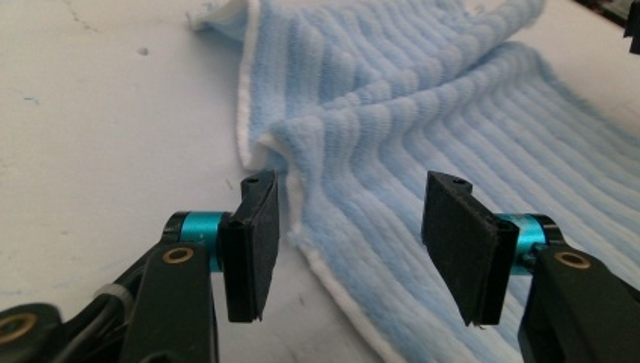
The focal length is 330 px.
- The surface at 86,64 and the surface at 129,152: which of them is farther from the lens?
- the surface at 86,64
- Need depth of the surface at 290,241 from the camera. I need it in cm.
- approx. 13.2 centimeters
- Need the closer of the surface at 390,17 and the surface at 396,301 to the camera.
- the surface at 396,301
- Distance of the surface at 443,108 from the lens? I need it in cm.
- approx. 20.1 centimeters
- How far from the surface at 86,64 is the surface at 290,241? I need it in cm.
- approx. 14.1 centimeters
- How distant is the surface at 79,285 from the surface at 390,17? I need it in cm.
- approx. 27.0 centimeters
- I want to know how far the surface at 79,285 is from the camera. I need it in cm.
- approx. 10.6 centimeters
